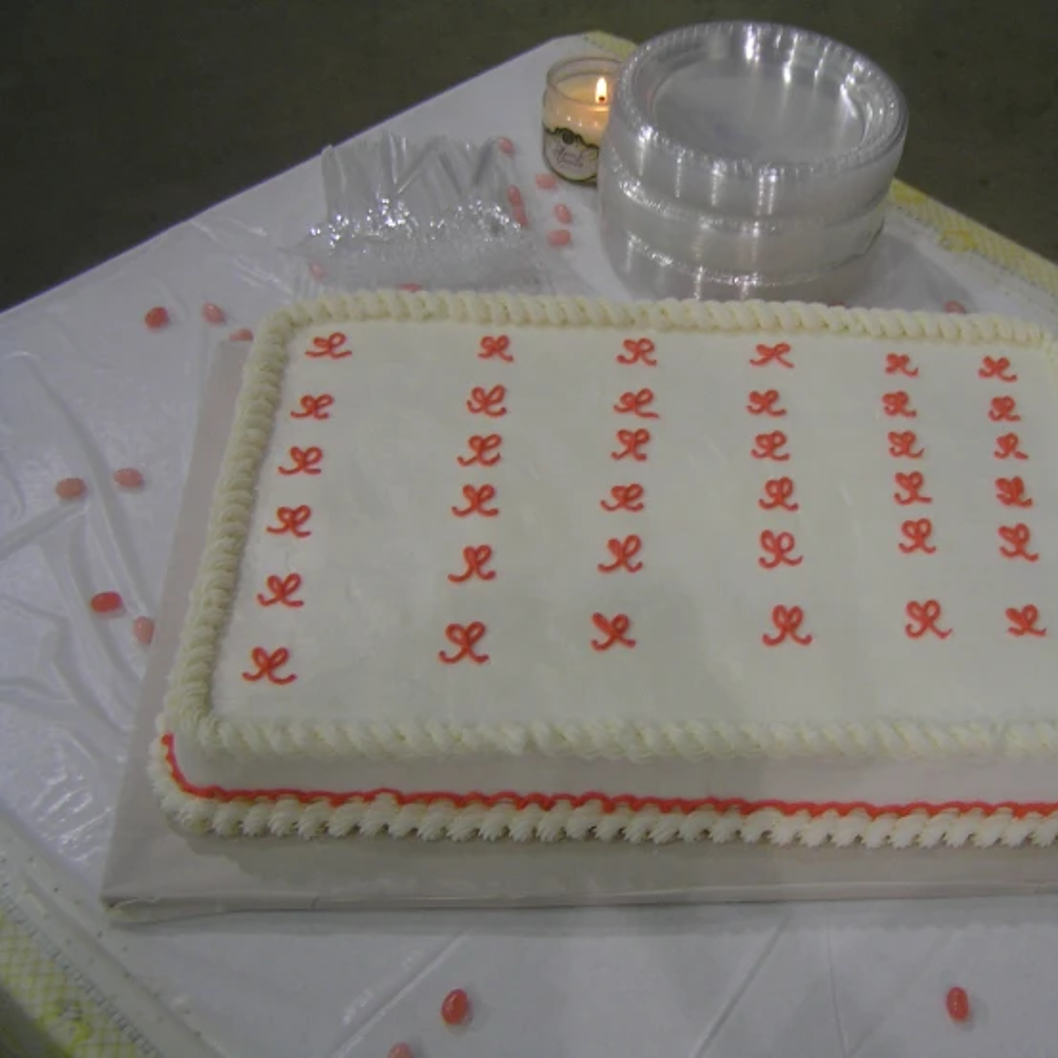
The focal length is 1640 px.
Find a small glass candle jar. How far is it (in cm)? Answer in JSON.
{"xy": [576, 115], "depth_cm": 97.2}
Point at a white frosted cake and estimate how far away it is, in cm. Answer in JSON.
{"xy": [672, 584], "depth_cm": 72.2}
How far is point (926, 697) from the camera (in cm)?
70.3
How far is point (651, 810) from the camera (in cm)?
71.1
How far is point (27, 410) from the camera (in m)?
0.837
